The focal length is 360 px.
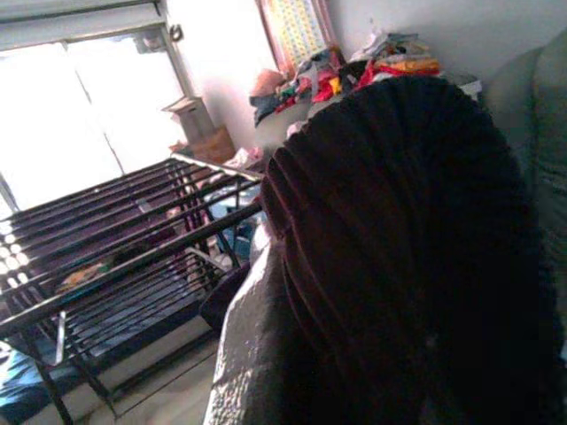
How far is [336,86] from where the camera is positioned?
1.225 metres

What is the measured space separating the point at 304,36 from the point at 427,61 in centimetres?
58.4

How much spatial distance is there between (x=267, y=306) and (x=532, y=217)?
0.074 meters

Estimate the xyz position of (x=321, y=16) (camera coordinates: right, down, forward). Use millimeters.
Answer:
(137, -729, 1302)

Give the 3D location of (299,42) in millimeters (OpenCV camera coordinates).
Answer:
(65, -706, 1455)

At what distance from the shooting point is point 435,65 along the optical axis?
1.026 meters

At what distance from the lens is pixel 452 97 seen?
76 mm

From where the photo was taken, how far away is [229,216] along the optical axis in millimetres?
600

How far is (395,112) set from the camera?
0.225ft

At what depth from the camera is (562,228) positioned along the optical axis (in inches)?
29.29

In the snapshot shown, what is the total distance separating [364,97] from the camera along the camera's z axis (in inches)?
2.62

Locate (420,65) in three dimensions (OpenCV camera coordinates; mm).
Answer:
(390, -424, 1010)

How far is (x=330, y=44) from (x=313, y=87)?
0.548ft

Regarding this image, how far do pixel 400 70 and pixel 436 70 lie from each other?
0.115 meters

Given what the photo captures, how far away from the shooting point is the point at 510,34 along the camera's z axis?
877mm

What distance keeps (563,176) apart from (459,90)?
0.878 meters

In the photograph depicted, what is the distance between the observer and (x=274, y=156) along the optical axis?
6.8 centimetres
